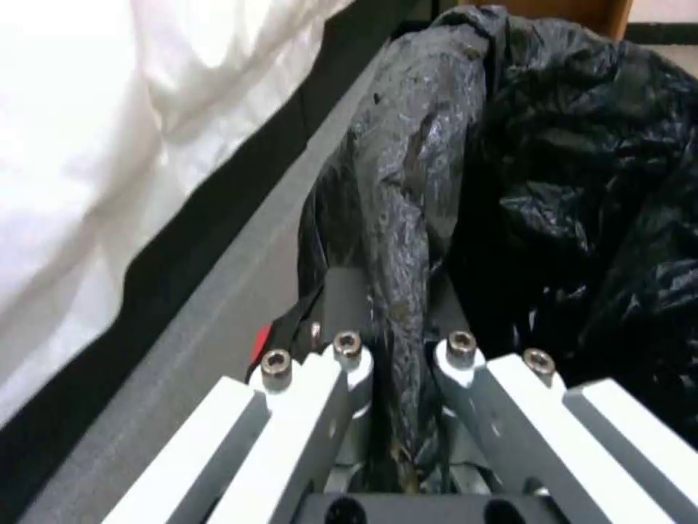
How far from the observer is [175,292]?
0.341m

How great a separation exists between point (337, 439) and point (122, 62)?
0.199m

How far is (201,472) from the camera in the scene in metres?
0.066

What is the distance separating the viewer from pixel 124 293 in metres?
0.286

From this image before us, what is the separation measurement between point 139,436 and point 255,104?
0.809ft

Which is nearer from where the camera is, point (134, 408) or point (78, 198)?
point (78, 198)

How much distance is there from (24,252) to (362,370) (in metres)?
0.178

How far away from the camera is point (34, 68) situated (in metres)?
0.155

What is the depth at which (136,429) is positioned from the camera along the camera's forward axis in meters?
0.309

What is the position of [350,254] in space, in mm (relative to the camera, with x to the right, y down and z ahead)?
(0, -2, 134)

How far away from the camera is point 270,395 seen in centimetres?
8.7

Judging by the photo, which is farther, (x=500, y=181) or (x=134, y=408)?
(x=134, y=408)

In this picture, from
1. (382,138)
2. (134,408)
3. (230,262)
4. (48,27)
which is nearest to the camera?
(382,138)

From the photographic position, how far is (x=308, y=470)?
0.071 meters

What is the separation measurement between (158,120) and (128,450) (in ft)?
0.719

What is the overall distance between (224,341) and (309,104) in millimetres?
277

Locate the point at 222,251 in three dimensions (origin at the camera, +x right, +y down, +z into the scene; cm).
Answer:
(-14.2, -0.8, 39.8)

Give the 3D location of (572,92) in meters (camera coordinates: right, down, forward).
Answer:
(0.100, -0.057, 0.159)

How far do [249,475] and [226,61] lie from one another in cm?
26.2

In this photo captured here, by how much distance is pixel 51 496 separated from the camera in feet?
0.872

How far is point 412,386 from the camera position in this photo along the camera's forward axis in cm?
9.0

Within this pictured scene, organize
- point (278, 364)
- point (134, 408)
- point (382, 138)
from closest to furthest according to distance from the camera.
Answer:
point (278, 364) < point (382, 138) < point (134, 408)

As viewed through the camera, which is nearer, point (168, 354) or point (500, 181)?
point (500, 181)
